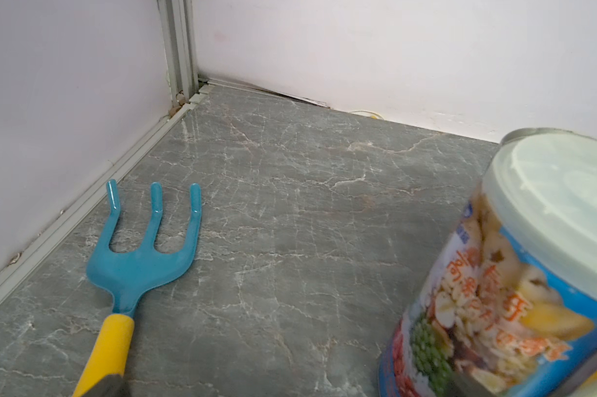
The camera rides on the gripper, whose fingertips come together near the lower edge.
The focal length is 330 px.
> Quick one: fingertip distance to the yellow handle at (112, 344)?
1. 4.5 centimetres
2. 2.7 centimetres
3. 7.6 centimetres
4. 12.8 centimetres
4
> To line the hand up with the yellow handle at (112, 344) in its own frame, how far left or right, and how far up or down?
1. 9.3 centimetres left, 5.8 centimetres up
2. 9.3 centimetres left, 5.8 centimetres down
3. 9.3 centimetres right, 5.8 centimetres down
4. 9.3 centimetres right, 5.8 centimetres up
2
